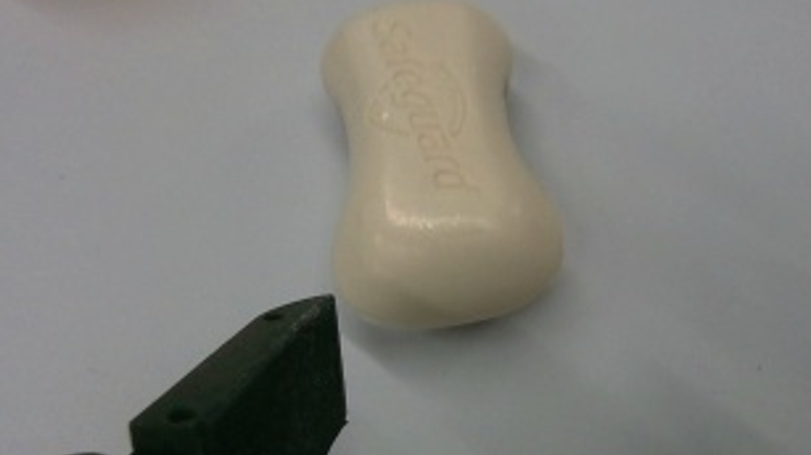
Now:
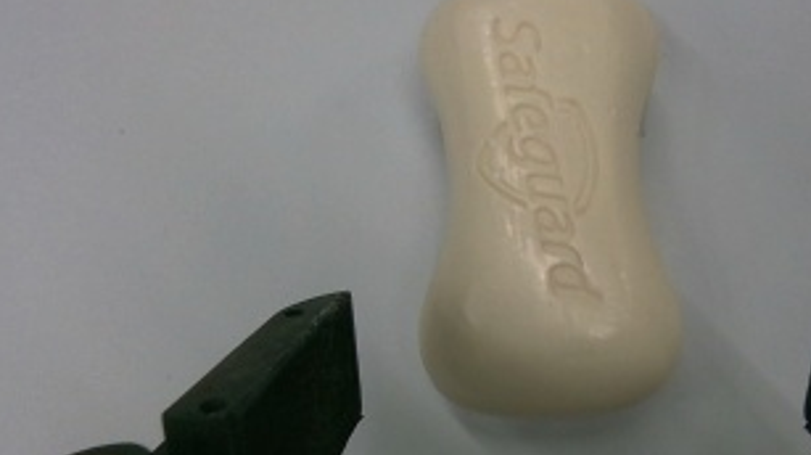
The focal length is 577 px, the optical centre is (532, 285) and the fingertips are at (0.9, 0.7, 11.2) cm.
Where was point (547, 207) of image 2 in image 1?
[426, 134]
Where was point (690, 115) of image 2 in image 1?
[553, 106]
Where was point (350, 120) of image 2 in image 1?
[265, 142]
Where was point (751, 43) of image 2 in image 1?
[593, 54]
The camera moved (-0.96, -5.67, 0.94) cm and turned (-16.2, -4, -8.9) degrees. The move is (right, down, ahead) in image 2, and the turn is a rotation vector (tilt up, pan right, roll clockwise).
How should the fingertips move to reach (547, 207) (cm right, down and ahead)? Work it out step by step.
Same point in image 1: (426, 134)
Lens distortion: small
With the camera's turn undone = (426, 134) rotated by (16.2, 4, 8.9) degrees = (497, -71)
Parallax in y = -71 - 207 = -278 px
Pixels from centre = -71 - 285 = -356 px
Depth = (focal length * move down - pixels from centre * move ahead) / parallax = (577 * (-5.67) - (-356) * 0.94) / (-278) = (-3271.59 - (-334.64)) / (-278) = -2936.95 / (-278) = 10.6 cm
Right of the camera = (x - centre x) * depth / focal length = (547 - 532) * 10.6 / 577 = 0.3 cm
Down from the camera = (y - centre y) * depth / focal length = (207 - 285) * 10.6 / 577 = -1.4 cm
Offset = (right, down, depth) - fingertips = (0.3, -1.4, 10.6) - (0.9, 0.7, 11.2) = (-0.6, -2.1, -0.6) cm
Is that point where the fingertips would close? no
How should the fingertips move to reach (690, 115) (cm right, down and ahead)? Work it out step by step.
Same point in image 1: (553, 106)
Lens distortion: small
With the camera's turn undone = (553, 106) rotated by (16.2, 4, 8.9) degrees = (645, -87)
Parallax in y = -87 - 115 = -202 px
Pixels from centre = -87 - 285 = -372 px
Depth = (focal length * move down - pixels from centre * move ahead) / parallax = (577 * (-5.67) - (-372) * 0.94) / (-202) = (-3271.59 - (-349.68)) / (-202) = -2921.91 / (-202) = 14.5 cm
Right of the camera = (x - centre x) * depth / focal length = (690 - 532) * 14.5 / 577 = 4.0 cm
Down from the camera = (y - centre y) * depth / focal length = (115 - 285) * 14.5 / 577 = -4.3 cm
Offset = (right, down, depth) - fingertips = (4.0, -4.3, 14.5) - (0.9, 0.7, 11.2) = (3.1, -5.0, 3.3) cm
Is that point where the fingertips would close? no
